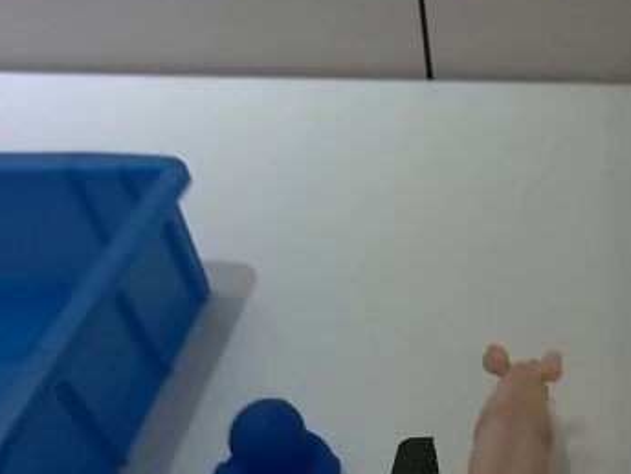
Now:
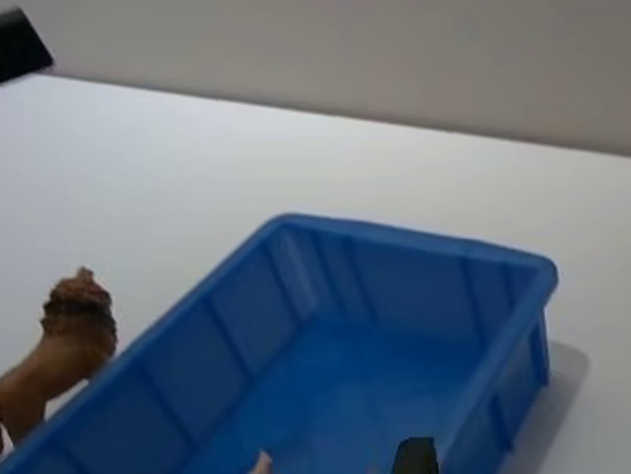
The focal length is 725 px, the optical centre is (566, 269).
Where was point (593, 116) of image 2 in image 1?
[235, 37]
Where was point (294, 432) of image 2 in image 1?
out of view
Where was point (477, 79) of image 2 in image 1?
[86, 6]
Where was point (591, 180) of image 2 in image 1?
[243, 103]
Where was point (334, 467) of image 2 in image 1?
out of view
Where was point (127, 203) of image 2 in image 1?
out of view
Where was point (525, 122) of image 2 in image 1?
[158, 52]
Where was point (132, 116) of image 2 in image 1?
out of view
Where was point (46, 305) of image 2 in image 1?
out of view
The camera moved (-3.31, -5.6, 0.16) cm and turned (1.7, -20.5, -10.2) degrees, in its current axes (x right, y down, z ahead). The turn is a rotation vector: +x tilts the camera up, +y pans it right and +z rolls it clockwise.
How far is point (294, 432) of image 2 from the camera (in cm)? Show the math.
Same point in image 1: out of view, so can't triangulate
Depth ≈ 37.8 cm
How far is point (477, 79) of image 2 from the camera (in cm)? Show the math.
Same point in image 1: (86, 6)
Lens distortion: too large to triangulate
Depth ≈ 60.2 cm
